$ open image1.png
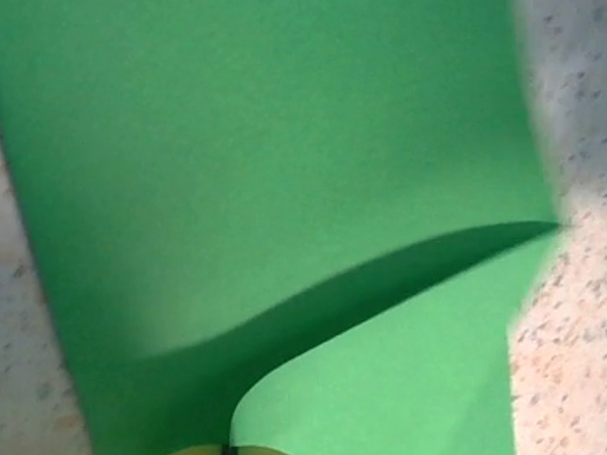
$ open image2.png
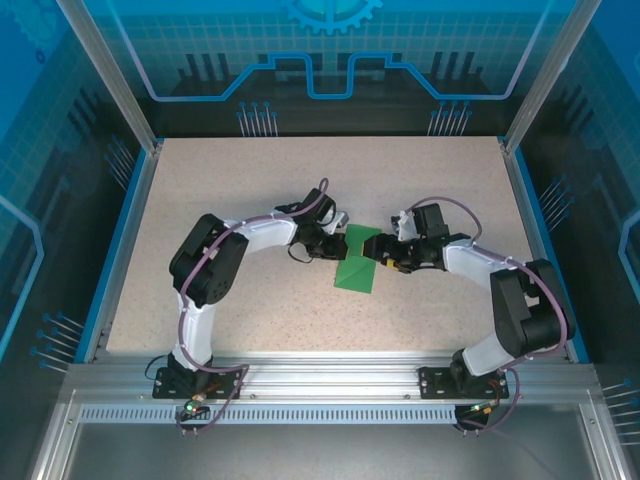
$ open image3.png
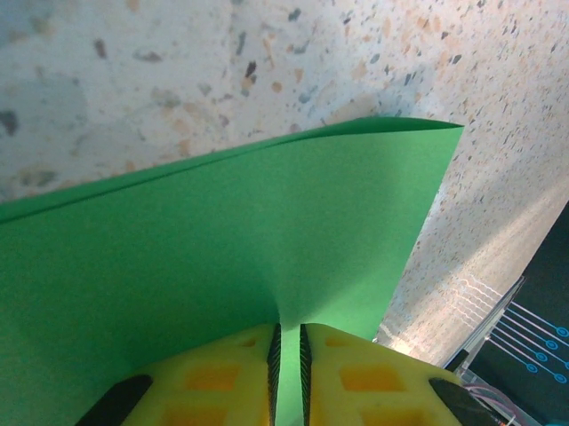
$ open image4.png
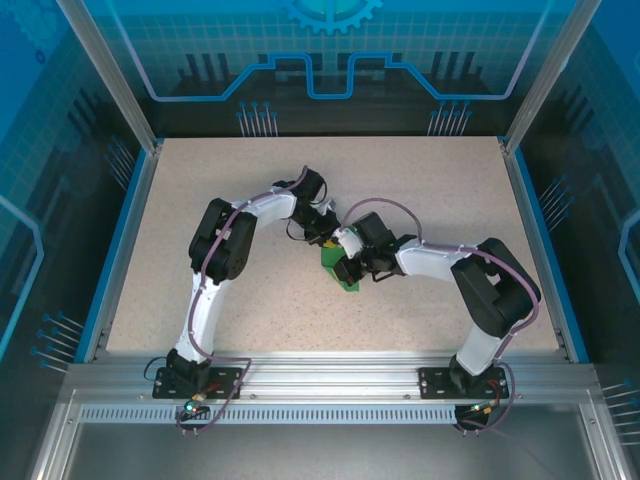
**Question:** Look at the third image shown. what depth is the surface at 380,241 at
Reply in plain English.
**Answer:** The range from the camera to the surface at 380,241 is 0.101 metres.

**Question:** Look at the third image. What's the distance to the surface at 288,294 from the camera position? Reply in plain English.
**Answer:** From where the picture was taken, the surface at 288,294 is about 0.084 metres away.

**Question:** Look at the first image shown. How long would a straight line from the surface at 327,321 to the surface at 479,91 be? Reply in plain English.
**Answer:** The vector from the surface at 327,321 to the surface at 479,91 has a length of 0.057 metres.

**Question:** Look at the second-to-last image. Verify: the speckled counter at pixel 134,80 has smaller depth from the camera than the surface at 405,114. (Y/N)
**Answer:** Y

